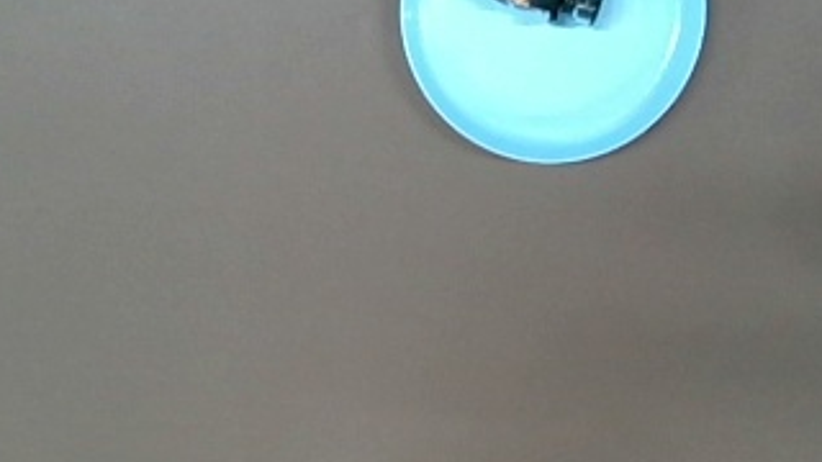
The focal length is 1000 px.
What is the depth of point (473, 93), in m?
0.63
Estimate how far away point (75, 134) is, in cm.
65.3
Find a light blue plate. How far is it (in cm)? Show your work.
Pixel: (550, 93)
Endpoints: (402, 8), (705, 8)
Apparent size = 705 - 402 = 303 px
Real size ≈ 18.5 cm
Distance = focal length × real size / apparent size = 1000 × 18.5 / 303 = 61.1 cm
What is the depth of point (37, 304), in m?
0.67
